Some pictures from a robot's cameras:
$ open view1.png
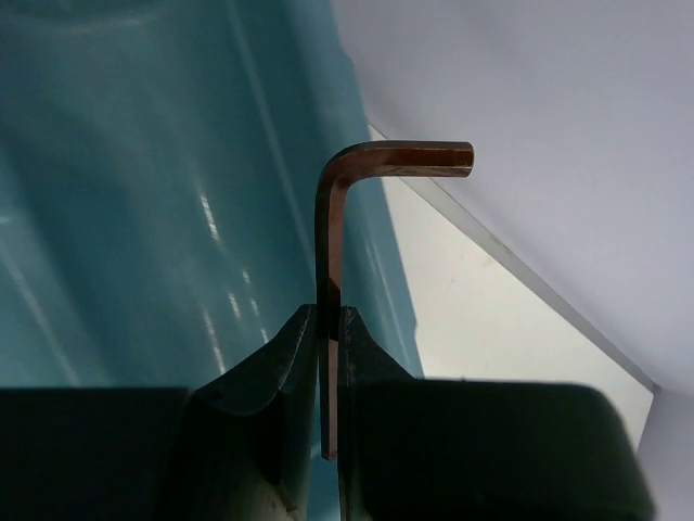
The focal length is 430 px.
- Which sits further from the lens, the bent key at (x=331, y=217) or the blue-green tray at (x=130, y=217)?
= blue-green tray
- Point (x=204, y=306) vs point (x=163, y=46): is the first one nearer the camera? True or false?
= False.
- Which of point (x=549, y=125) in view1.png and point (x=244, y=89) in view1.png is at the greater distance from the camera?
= point (x=549, y=125) in view1.png
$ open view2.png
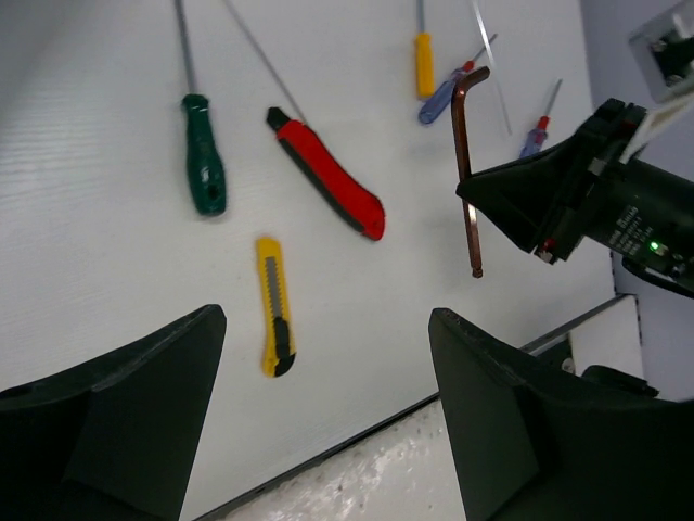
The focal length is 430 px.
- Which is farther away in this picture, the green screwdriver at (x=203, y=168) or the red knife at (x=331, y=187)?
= red knife
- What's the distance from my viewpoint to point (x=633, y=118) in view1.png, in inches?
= 7.8
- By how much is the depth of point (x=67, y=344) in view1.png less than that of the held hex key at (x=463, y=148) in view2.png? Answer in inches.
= 5.3
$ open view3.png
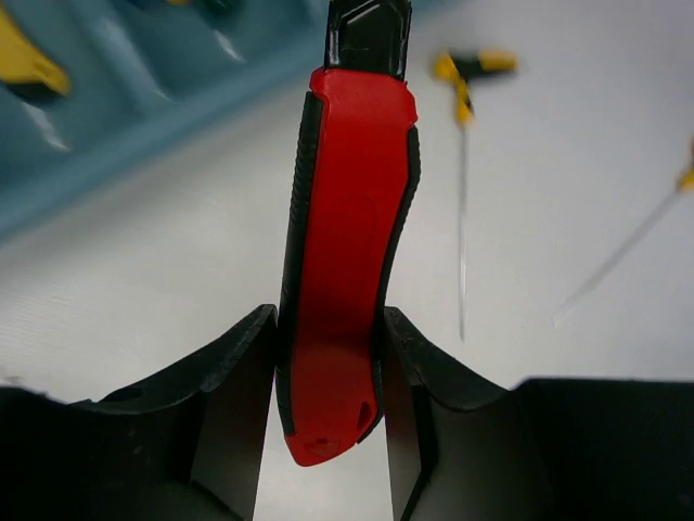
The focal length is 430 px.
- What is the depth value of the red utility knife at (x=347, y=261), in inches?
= 4.6
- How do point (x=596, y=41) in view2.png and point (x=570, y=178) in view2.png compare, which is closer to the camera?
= point (x=570, y=178) in view2.png
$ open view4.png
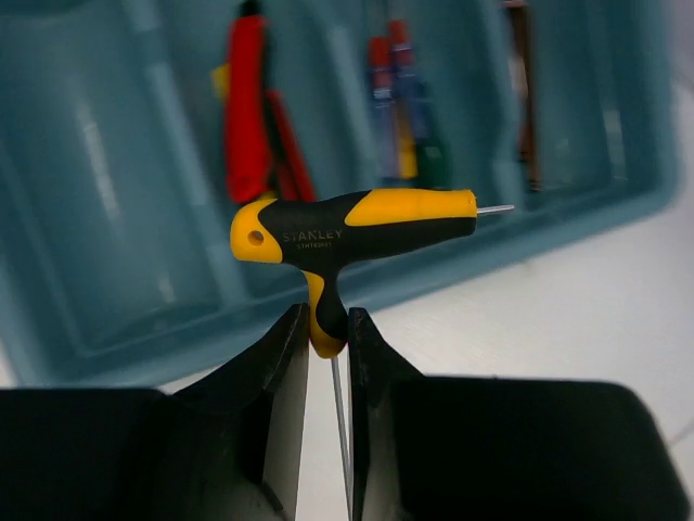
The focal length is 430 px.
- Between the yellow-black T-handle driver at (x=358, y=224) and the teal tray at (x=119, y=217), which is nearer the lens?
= yellow-black T-handle driver
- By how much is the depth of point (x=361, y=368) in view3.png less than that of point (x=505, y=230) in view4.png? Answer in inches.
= 8.2
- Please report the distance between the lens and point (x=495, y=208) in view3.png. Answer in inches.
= 15.4
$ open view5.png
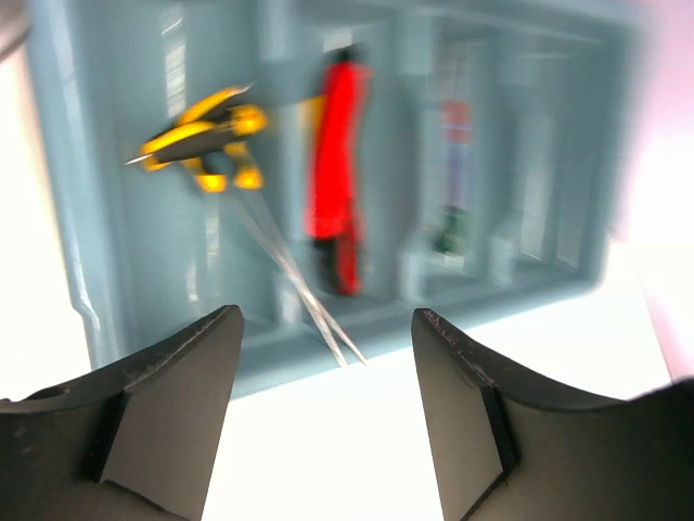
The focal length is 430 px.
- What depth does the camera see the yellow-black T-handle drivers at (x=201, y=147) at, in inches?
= 11.2
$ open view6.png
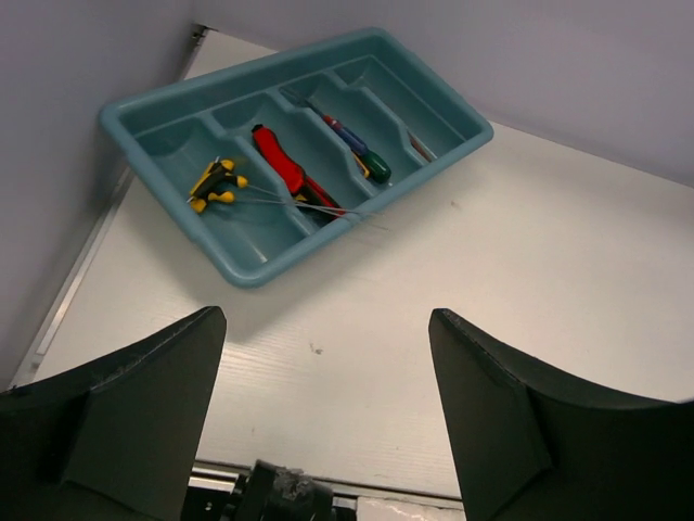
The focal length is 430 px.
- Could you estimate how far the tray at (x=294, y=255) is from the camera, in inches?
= 18.3
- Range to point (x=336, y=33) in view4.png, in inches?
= 11.2
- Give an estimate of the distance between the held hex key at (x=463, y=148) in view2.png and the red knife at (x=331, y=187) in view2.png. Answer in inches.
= 4.9
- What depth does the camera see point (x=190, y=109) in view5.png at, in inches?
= 11.6
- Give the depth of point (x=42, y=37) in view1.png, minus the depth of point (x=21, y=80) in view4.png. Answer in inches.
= -4.6
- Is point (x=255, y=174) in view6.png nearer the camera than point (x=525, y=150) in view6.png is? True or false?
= True.
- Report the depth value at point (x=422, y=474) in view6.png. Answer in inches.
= 18.7
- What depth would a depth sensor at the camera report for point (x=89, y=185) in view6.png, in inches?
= 20.1
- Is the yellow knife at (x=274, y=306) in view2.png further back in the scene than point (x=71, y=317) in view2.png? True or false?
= True.
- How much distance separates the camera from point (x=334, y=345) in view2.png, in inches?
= 16.7
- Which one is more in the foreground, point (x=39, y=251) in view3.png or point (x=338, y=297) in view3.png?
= point (x=338, y=297) in view3.png
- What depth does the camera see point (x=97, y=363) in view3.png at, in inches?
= 12.6
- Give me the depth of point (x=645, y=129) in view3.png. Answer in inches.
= 16.6
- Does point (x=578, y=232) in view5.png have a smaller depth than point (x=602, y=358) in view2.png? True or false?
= True.
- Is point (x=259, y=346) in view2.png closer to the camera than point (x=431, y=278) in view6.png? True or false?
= True.
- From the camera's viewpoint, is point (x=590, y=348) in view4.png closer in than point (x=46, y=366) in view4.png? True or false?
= False.
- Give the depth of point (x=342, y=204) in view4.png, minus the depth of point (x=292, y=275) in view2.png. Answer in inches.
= -10.9
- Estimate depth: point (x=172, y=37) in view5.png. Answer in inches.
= 11.2
